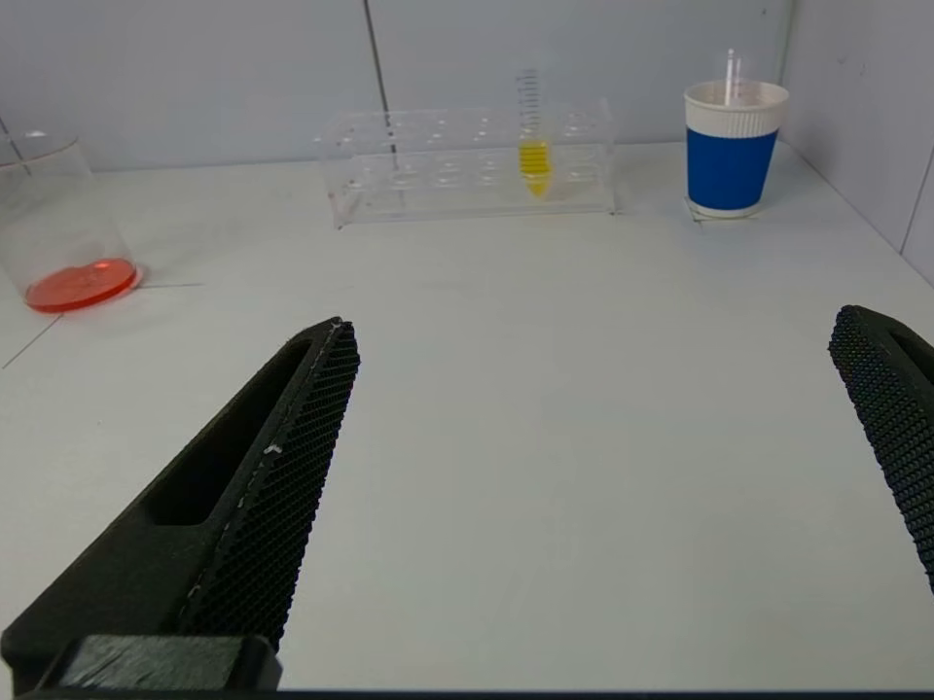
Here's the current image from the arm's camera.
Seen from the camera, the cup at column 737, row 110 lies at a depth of 45.0 cm.
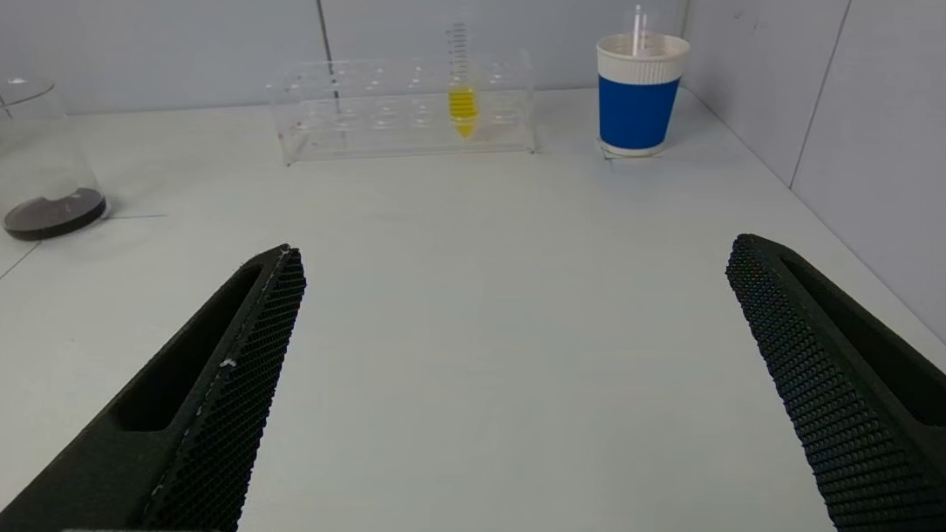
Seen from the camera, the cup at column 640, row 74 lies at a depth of 45.9 cm.
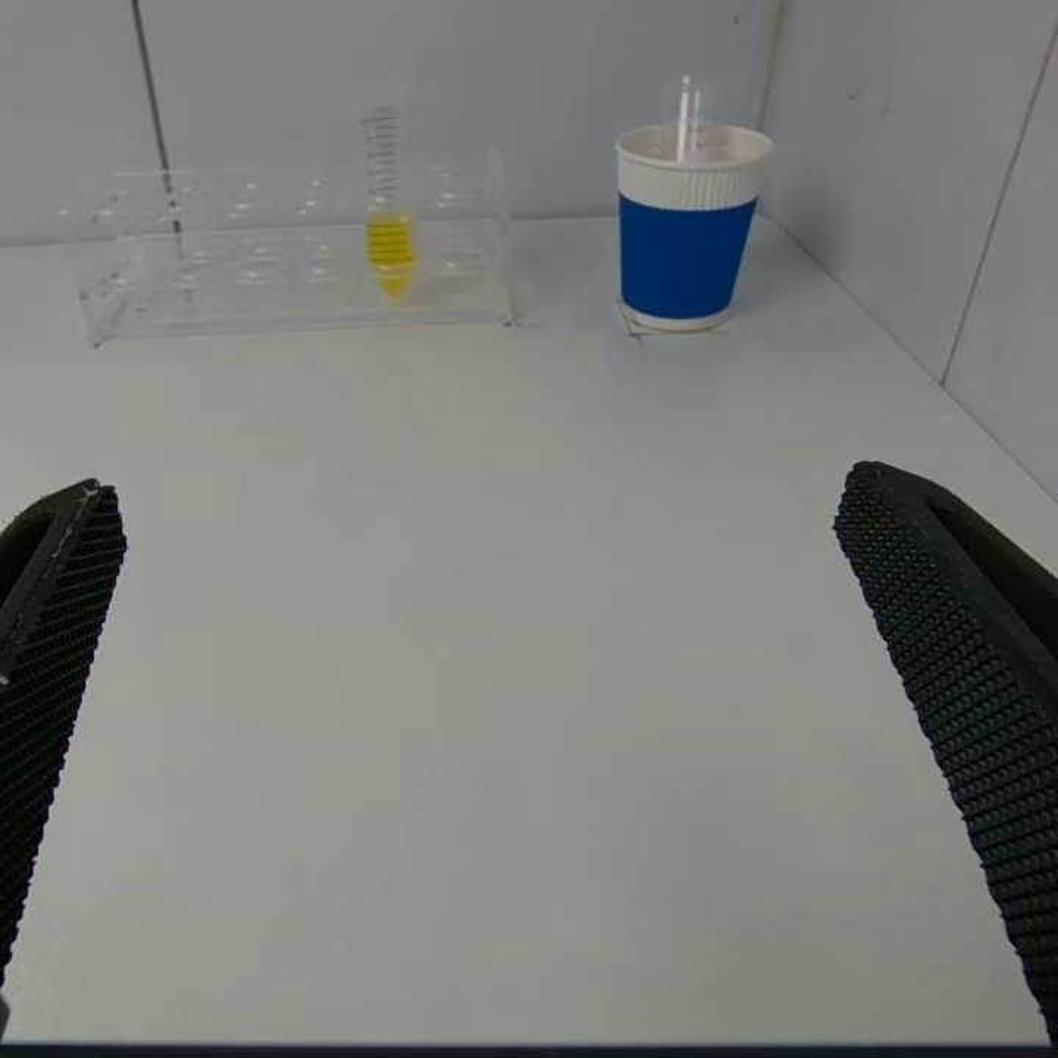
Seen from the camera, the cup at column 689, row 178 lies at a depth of 45.5 cm.
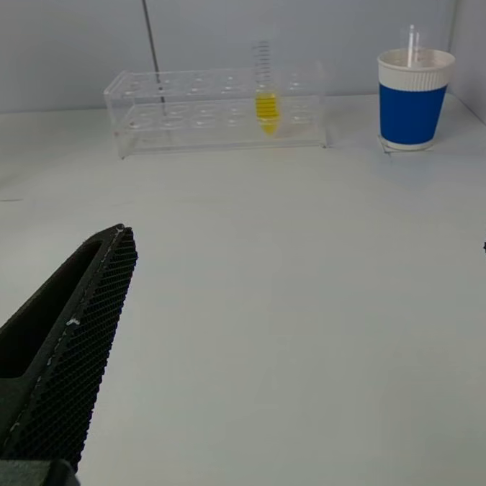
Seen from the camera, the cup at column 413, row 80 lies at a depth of 45.7 cm.
